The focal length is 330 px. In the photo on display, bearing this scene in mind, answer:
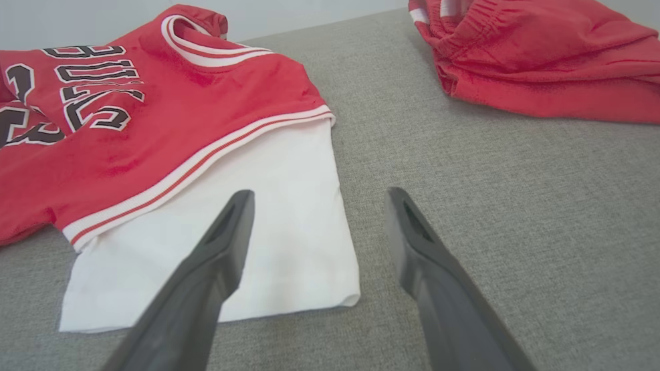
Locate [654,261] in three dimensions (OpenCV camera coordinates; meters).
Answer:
(0.133, 0.031, 0.129)

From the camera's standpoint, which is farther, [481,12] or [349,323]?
[481,12]

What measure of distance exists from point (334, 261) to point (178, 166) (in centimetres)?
10.9

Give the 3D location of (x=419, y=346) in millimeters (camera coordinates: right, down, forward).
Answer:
(33, 60, 121)

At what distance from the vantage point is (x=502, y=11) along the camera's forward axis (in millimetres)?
180

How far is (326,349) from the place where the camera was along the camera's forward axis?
12.5 cm

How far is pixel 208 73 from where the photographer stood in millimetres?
252

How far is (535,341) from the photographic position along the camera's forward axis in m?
0.12

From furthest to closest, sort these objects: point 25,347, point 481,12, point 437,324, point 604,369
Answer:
1. point 481,12
2. point 25,347
3. point 604,369
4. point 437,324

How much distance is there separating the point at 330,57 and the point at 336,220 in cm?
17.7

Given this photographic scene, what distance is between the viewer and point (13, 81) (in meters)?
0.24

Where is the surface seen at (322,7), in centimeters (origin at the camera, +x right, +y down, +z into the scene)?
(-1.2, -27.7, 51.1)

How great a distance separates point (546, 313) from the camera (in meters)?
0.12

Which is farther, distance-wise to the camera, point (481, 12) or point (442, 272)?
point (481, 12)

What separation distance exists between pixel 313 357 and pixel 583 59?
0.681 ft

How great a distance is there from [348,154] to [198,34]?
0.17 meters

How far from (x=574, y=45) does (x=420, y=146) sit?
9.8 centimetres

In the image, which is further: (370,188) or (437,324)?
(370,188)

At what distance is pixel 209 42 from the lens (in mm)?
256

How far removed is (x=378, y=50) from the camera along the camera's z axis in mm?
282

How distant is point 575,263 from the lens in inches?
5.24

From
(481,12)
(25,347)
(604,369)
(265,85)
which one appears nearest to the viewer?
(604,369)

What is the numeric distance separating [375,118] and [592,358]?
0.16 m
